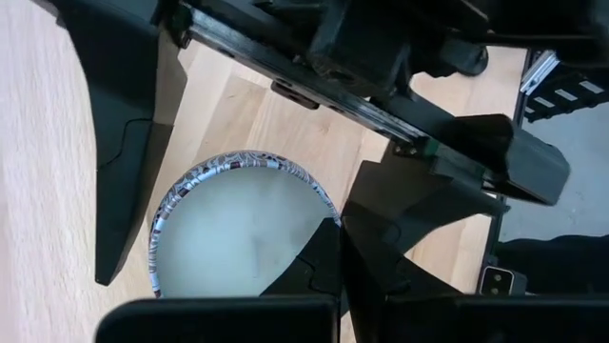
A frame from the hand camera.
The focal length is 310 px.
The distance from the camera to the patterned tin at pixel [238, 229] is 10.5 cm.
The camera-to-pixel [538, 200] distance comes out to 10.4 cm.
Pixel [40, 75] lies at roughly 20.2 cm from the camera.
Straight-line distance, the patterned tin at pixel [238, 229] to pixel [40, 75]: 20.0 cm.
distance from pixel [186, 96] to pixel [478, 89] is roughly 42.7 cm
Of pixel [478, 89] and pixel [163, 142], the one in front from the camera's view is pixel [163, 142].
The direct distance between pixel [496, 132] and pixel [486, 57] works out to 47.0 cm.
